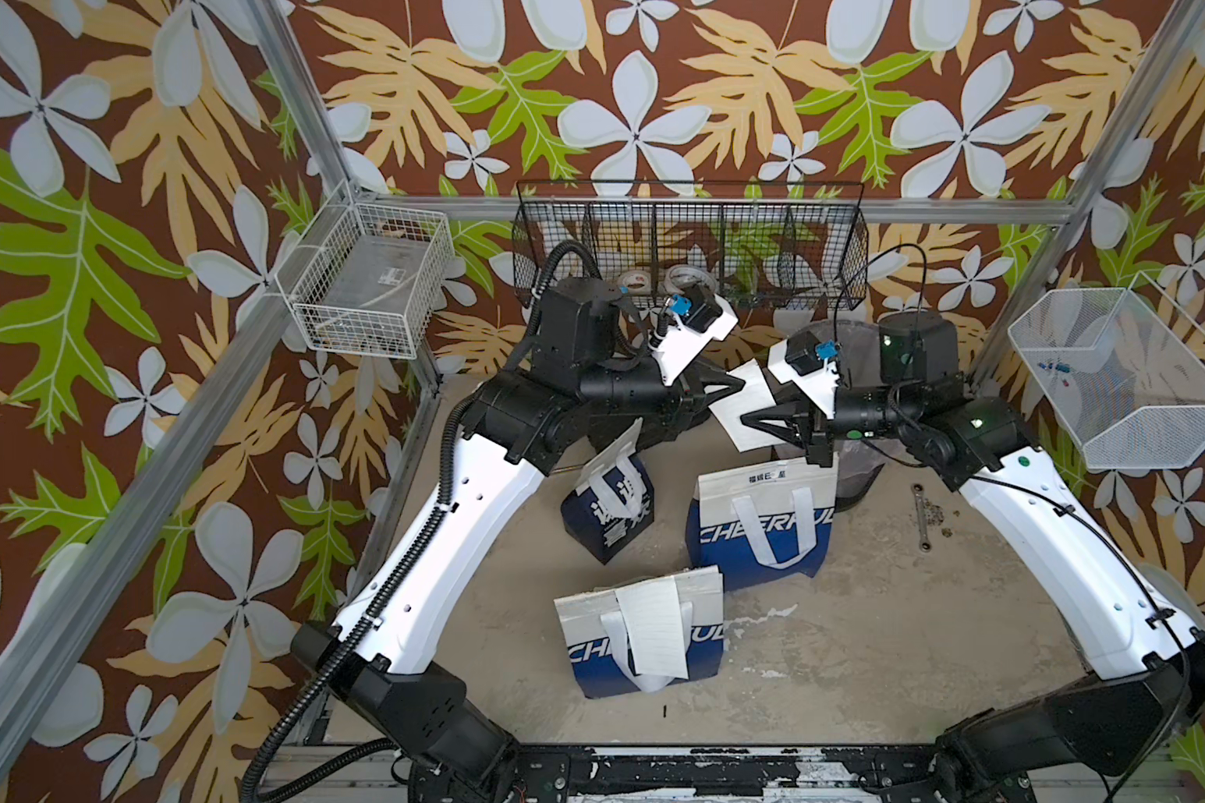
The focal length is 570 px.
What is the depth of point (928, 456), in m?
0.518
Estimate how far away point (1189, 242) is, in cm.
74.9
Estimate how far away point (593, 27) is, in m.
0.763
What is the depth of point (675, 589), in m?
0.669
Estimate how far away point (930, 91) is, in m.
0.826
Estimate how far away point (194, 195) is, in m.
0.650
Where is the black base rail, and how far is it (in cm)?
(909, 780), 75.8 cm
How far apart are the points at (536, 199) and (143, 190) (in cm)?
49.2
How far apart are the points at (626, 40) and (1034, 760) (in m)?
0.972
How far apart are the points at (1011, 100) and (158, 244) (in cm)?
110.1
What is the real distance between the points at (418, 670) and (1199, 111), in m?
1.112
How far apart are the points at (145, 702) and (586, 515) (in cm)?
51.6
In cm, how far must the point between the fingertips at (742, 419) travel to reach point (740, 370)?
7.5
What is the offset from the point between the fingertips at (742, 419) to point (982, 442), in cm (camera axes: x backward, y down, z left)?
16.3, 2.5, -18.9
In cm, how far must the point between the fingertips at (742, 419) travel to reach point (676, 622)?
25.3
